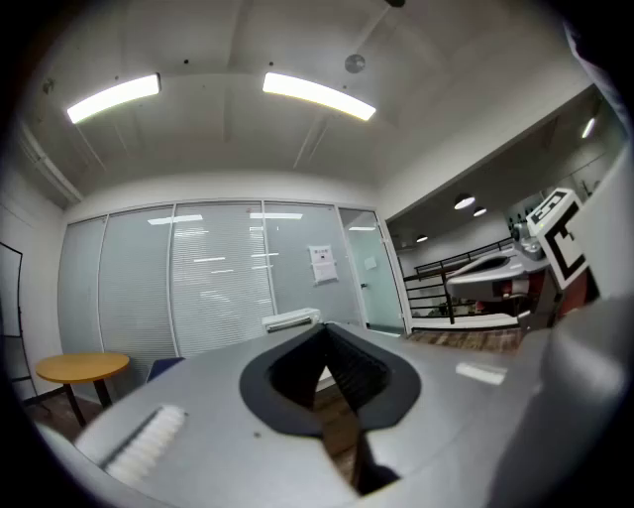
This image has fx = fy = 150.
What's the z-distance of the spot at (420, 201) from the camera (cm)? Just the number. 199.4
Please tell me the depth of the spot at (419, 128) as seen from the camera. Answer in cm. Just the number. 165.1
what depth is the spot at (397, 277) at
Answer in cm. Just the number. 228.8
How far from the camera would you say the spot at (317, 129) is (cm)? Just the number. 183.7
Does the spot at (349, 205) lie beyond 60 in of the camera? Yes
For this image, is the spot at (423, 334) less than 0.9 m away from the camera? No
